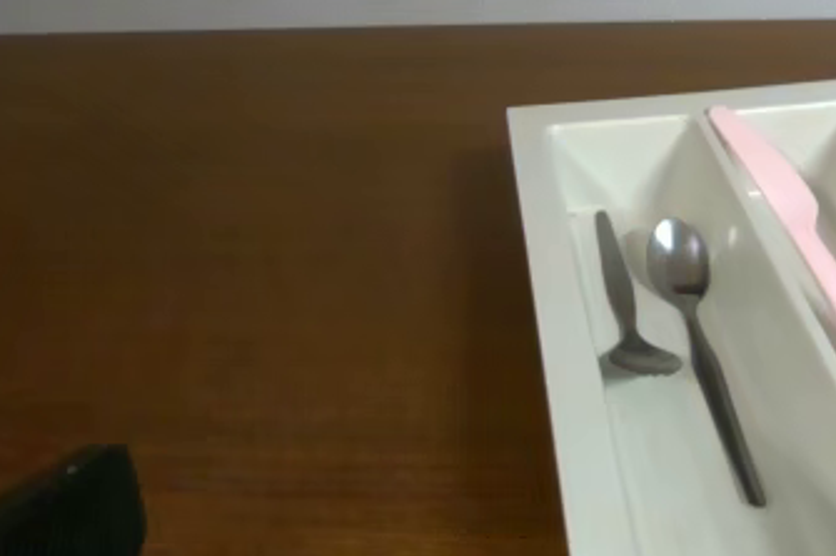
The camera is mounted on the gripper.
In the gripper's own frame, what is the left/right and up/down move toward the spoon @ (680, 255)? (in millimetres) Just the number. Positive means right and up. [68, -115]
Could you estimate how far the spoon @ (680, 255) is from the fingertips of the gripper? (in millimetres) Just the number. 284
